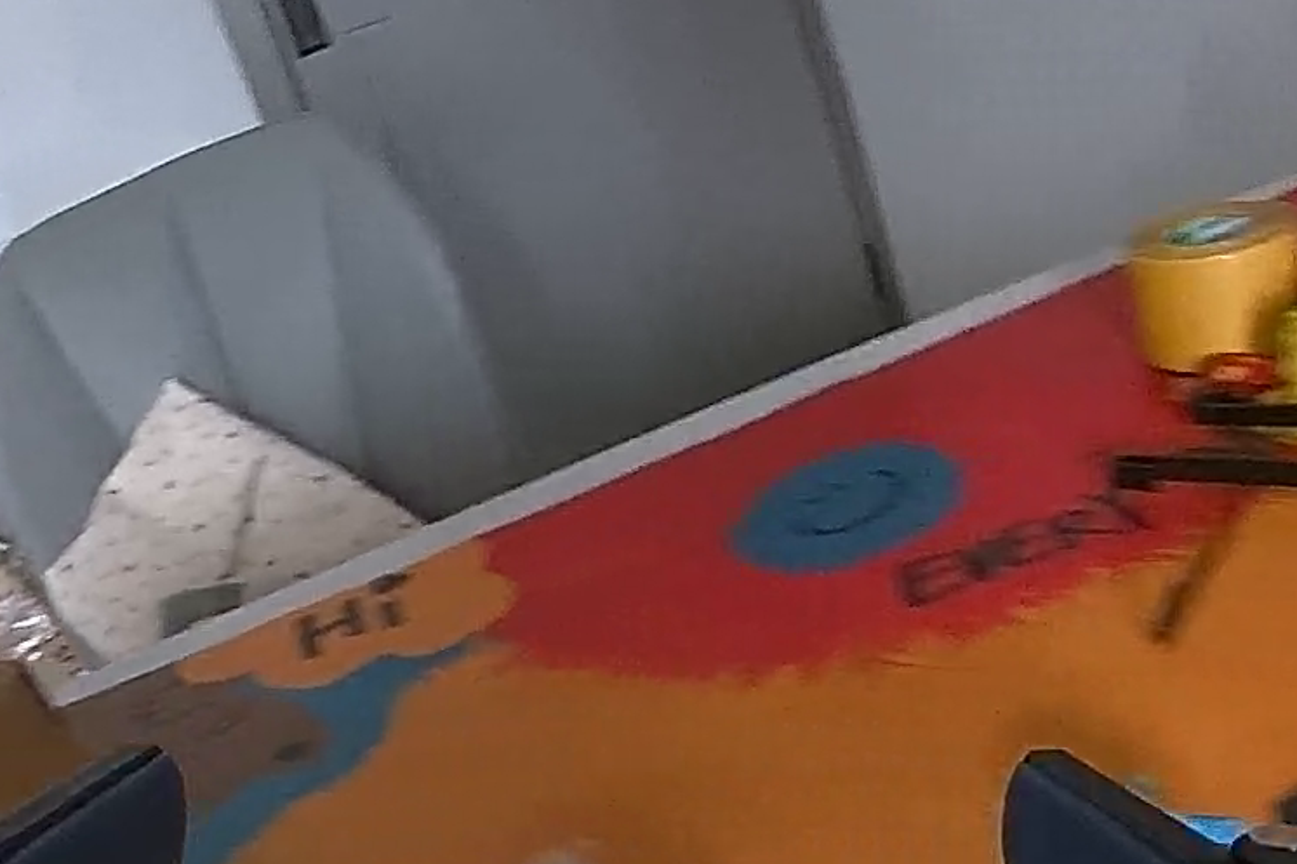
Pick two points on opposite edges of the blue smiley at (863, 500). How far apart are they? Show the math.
Actual span ≈ 9.6 cm
Edges: (734, 549), (957, 466)
Span in pixels = √((957 - 734)² + (549 - 466)²) = 238 px
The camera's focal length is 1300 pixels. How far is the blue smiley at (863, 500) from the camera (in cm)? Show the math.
Depth = focal length × actual span / span in pixels = 1300 × 9.6 / 238 = 52.4 cm
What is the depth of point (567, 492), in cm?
60.7
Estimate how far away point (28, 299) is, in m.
1.11
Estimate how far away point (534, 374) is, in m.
2.10
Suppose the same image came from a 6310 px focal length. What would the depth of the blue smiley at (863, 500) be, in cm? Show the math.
Depth = focal length × actual span / span in pixels = 6310 × 9.6 / 238 = 254.5 cm
